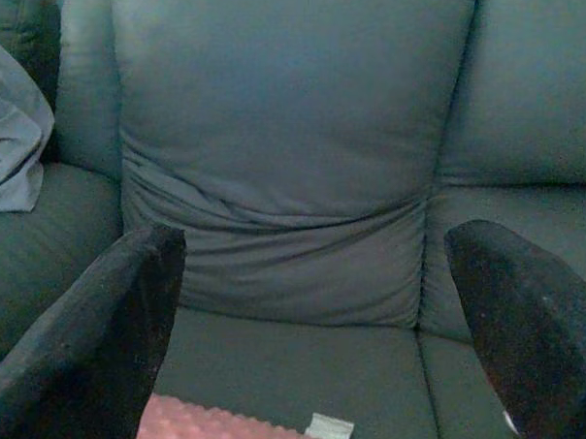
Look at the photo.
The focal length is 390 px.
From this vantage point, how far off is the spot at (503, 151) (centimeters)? 56.0 centimeters
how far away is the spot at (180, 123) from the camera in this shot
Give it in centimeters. 56.2 centimeters
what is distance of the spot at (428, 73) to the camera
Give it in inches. 20.5 inches
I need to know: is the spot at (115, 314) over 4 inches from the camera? no
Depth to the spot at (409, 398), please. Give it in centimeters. 50.5 centimeters
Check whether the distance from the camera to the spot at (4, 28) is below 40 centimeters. no
